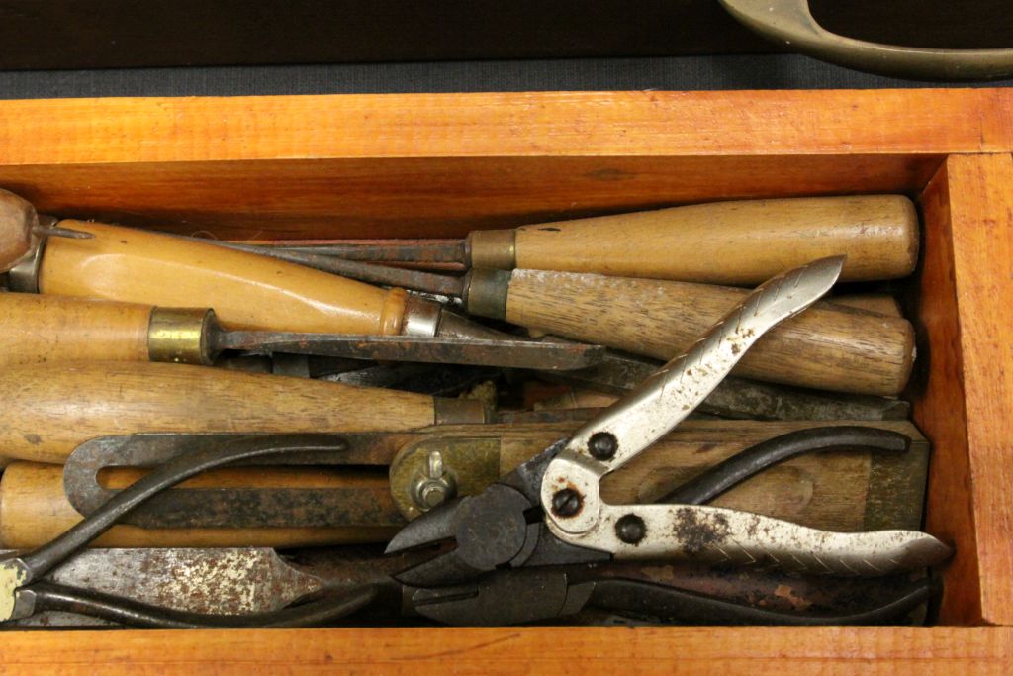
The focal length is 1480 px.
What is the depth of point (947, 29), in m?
0.545
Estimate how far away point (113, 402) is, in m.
0.426
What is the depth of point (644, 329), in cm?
44.2
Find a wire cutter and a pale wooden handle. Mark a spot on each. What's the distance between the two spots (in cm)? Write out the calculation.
Wire cutter: at (650, 532), depth ≈ 40.9 cm
Pale wooden handle: at (773, 488), depth ≈ 42.7 cm
Offset in the image plane ≈ 3.9 cm
Depth offset = 42.7 - 40.9 = 1.8 cm
Distance = √(offset in the image plane² + depth offset²) = √(3.9² + 1.8²) = 4.3 cm
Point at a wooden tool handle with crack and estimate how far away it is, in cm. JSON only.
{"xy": [690, 315], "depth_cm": 43.8}
